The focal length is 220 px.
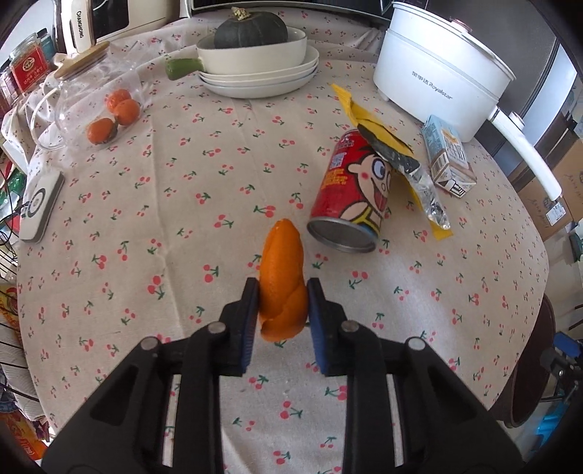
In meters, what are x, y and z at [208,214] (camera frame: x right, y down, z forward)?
(-0.059, -0.012, 0.174)

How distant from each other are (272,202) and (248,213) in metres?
0.022

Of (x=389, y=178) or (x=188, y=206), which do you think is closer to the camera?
(x=389, y=178)

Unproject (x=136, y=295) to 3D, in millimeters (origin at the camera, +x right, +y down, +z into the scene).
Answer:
(-110, 50, 137)

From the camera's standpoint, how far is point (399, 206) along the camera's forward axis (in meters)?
0.185

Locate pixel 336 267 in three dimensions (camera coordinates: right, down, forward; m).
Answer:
(0.041, 0.028, 0.164)

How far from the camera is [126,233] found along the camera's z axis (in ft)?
0.521

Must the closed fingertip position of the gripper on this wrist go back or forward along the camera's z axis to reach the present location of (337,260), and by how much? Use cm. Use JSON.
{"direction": "forward", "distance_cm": 3.6}

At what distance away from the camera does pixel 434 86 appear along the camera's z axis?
202 millimetres

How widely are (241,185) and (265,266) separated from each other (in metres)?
0.099

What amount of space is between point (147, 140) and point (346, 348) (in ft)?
0.884

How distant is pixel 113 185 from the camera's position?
18.0 cm

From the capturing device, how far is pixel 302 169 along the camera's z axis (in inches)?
8.05

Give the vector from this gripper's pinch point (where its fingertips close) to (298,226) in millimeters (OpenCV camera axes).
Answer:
(13, -37, 46)

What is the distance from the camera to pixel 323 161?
0.685 ft

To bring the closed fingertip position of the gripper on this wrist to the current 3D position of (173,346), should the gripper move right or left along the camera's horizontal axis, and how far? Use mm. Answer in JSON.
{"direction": "left", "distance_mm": 41}

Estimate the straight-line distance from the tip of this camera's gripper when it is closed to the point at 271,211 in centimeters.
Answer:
7.1

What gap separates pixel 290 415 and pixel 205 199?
179mm

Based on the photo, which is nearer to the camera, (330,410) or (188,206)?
(330,410)

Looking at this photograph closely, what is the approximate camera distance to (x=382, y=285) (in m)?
0.160

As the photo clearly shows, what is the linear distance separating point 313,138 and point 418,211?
13.0cm

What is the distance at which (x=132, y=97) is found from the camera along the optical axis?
9.45 inches

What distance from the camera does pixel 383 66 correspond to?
0.848 feet

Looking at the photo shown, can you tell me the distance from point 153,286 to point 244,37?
281 mm

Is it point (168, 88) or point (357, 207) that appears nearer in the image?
point (357, 207)

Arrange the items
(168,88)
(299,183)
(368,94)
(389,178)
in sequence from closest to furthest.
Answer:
(389,178) → (299,183) → (168,88) → (368,94)

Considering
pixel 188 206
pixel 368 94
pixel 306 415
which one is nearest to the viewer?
pixel 306 415
